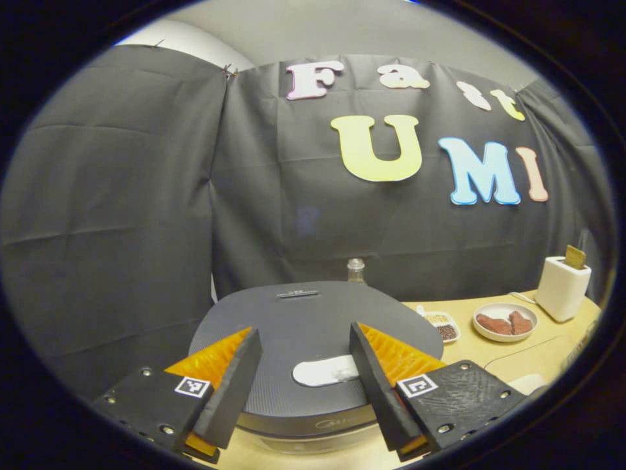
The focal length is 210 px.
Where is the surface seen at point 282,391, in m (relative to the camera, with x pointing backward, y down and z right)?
(-0.096, 0.114, -0.019)

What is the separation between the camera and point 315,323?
0.188 m

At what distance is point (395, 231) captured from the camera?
0.697m

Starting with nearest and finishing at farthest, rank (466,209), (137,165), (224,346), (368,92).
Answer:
(224,346), (137,165), (466,209), (368,92)

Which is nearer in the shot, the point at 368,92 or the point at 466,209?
the point at 466,209

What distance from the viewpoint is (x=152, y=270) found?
0.533 meters

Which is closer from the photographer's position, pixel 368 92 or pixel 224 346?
pixel 224 346

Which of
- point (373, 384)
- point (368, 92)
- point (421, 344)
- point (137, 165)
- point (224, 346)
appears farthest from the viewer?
point (368, 92)

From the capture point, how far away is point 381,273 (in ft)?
2.327

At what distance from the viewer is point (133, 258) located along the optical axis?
1.553ft

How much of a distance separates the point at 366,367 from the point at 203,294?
2.552 ft

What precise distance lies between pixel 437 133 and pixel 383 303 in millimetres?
824

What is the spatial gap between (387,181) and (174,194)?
30.61 inches

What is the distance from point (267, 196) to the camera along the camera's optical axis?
752mm

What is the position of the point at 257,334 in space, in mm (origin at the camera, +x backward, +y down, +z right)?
(-141, 88, -43)

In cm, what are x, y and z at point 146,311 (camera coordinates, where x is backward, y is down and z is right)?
(-47.4, 28.4, -54.4)

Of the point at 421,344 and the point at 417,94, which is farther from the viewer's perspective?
the point at 417,94

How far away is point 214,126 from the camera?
801mm

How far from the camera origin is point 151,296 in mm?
508

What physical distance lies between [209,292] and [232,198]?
0.435 meters

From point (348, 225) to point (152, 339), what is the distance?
0.840 metres

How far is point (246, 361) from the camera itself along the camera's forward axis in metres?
0.102

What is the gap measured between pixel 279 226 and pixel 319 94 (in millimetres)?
704
